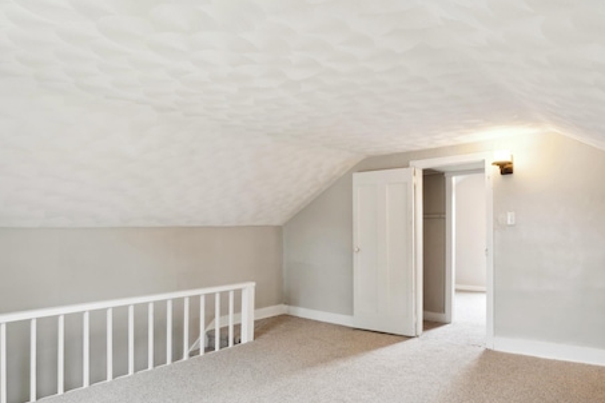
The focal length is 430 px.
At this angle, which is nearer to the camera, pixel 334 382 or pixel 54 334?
pixel 334 382

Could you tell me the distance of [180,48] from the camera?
224 cm

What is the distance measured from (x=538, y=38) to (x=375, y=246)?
3426mm

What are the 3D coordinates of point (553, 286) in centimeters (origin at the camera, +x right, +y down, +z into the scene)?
(229, 77, 366)

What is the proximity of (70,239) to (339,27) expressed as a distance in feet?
11.3

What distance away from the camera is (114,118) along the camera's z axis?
10.4 ft

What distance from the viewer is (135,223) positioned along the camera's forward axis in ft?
14.9

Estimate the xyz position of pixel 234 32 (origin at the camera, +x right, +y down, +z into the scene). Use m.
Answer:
(-0.31, -0.79, 2.06)

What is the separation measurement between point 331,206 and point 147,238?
219 centimetres

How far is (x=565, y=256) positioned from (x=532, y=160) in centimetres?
93

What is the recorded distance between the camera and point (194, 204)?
4.67 meters

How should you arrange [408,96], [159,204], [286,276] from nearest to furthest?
[408,96] < [159,204] < [286,276]

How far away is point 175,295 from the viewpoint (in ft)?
12.7

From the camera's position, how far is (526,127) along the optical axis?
3.64 metres

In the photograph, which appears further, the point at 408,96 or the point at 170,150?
the point at 170,150

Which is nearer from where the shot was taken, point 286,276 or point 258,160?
point 258,160

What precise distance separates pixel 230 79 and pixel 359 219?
2.79 metres

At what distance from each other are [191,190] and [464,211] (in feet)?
18.0

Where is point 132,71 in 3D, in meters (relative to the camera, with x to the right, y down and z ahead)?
(-0.95, -0.73, 2.54)

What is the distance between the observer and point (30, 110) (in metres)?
2.89

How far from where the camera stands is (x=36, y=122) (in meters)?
2.99

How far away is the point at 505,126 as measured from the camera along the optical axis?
11.8 ft

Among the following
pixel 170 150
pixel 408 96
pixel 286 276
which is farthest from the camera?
pixel 286 276
